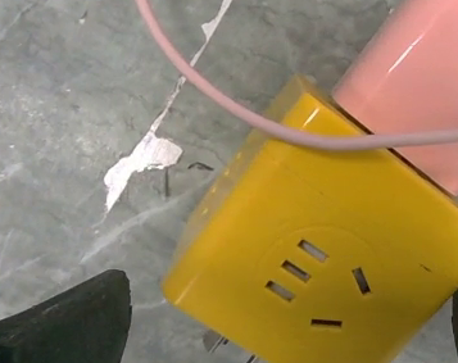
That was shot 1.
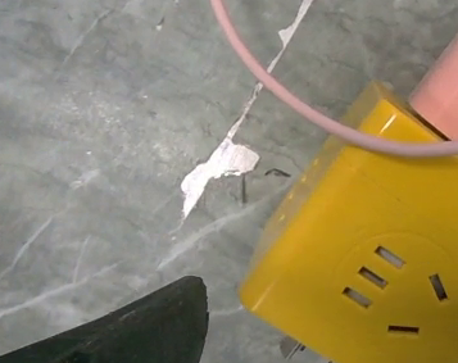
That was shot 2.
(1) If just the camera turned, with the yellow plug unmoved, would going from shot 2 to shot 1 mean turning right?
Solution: yes
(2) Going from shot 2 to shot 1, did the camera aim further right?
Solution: yes
